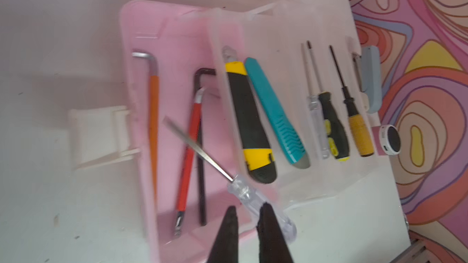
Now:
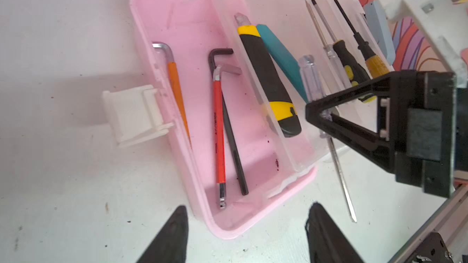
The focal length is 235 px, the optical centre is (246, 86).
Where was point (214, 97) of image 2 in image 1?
[191, 120]
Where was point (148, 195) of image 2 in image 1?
[102, 212]
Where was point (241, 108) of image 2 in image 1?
[217, 134]
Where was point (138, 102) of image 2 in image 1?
[107, 122]
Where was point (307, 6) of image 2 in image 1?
[302, 49]
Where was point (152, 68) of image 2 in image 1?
[129, 88]
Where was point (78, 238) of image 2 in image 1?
[18, 249]
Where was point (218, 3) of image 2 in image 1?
[212, 30]
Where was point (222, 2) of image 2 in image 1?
[216, 30]
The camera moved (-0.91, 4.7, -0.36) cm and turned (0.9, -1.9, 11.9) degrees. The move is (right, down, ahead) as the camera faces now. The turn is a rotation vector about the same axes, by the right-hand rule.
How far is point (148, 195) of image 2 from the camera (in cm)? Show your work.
Match in image 1: (102, 212)
Lens distortion: small, but non-square pixels can throw off triangulation
Depth ≈ 25.9 cm
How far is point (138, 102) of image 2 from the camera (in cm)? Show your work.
Match in image 1: (107, 122)
Lens distortion: small
Corrected for the turn = (107, 122) rotated by (-0.9, 1.9, -11.9) degrees = (127, 152)
Shift in y = 152 − 102 = 50 px
Pixels from centre = 152 − 86 = 66 px
Depth = (focal length × move down − pixels from centre × move ahead) / shift = (235 × 4.7 − 66 × (-0.36)) / 50 = (1104.5 − (-23.76)) / 50 = 1128.26 / 50 = 22.6 cm
